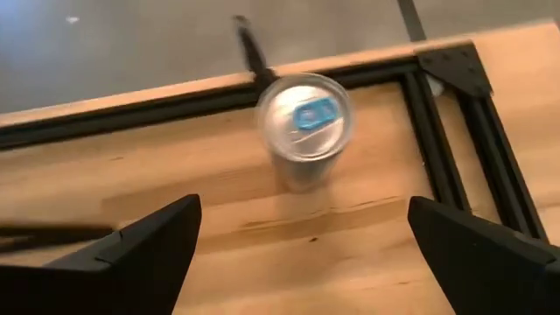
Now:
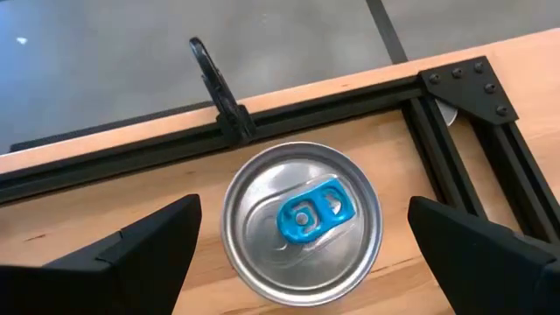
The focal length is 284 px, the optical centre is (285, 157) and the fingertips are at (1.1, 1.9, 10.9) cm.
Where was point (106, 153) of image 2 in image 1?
[163, 101]
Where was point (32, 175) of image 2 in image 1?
[103, 115]
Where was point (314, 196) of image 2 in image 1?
[315, 105]
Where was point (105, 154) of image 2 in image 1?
[163, 102]
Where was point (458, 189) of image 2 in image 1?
[437, 146]
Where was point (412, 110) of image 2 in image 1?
[407, 82]
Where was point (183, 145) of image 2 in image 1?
[223, 98]
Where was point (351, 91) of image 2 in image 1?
[358, 64]
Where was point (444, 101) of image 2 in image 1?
[434, 76]
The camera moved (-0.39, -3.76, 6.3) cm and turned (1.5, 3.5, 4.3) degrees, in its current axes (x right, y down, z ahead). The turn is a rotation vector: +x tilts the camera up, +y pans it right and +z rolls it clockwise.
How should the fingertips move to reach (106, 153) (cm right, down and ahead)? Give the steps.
Match in image 1: (163, 101)
Lens distortion: small
With the camera's turn undone = (163, 101) rotated by (-1.5, -3.5, -4.3) degrees = (139, 117)
Parallax in y = 117 - 153 = -36 px
Pixels from centre = 117 - 157 = -40 px
Depth = (focal length · move down - pixels from centre · move ahead) / parallax = (284 · (-3.76) - (-40) · 6.3) / (-36) = (-1067.84 - (-252)) / (-36) = -815.84 / (-36) = 22.7 cm
Right of the camera ≈ -14.5 cm
Down from the camera ≈ -0.3 cm
Offset = (right, down, depth) - fingertips = (-14.5, -0.3, 22.7) - (1.1, 1.9, 10.9) = (-15.6, -2.2, 11.8) cm
Would closing now pinch that exact spot? no
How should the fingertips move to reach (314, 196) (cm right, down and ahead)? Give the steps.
Match in image 1: (315, 105)
Lens distortion: small
With the camera's turn undone = (315, 105) rotated by (-1.5, -3.5, -4.3) degrees = (294, 111)
Parallax in y = 111 - 196 = -85 px
Pixels from centre = 111 - 157 = -46 px
Depth = (focal length · move down - pixels from centre · move ahead) / parallax = (284 · (-3.76) - (-46) · 6.3) / (-85) = (-1067.84 - (-289.8)) / (-85) = -778.04 / (-85) = 9.2 cm
Right of the camera = (x - centre x) · depth / focal length = (314 - 285) · 9.2 / 284 = 0.9 cm
Down from the camera = (y - centre y) · depth / focal length = (196 - 157) · 9.2 / 284 = 1.3 cm
Offset = (right, down, depth) - fingertips = (0.9, 1.3, 9.2) - (1.1, 1.9, 10.9) = (-0.2, -0.6, -1.7) cm
Would closing now pinch that exact spot? maybe
